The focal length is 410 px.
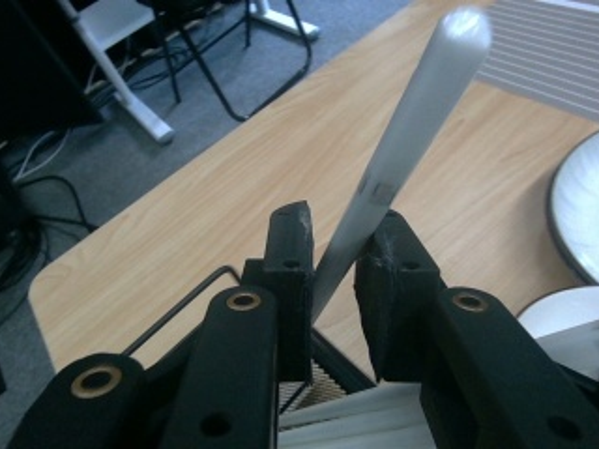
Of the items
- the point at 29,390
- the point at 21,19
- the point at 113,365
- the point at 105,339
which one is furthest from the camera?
the point at 21,19

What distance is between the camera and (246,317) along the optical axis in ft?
0.222

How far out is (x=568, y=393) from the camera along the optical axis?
0.170 ft

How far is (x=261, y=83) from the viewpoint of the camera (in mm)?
1604

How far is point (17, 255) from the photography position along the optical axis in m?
1.310

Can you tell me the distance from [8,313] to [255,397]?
1.472 metres

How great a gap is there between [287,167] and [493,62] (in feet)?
0.789

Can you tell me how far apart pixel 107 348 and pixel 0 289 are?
1231 mm

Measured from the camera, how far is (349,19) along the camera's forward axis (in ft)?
5.657

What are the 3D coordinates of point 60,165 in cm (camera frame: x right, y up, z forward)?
(-96.3, 23.8, 162.4)

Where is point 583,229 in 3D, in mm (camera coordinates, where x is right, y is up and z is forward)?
(190, -3, 272)

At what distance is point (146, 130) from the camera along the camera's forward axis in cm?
157.8

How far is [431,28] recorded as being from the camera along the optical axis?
483mm

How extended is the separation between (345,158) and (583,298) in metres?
0.241

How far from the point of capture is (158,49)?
1933mm

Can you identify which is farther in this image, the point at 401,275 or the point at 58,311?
the point at 58,311

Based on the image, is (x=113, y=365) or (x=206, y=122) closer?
(x=113, y=365)

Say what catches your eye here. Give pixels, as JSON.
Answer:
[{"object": "slim pale utensil handle", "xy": [418, 131]}]
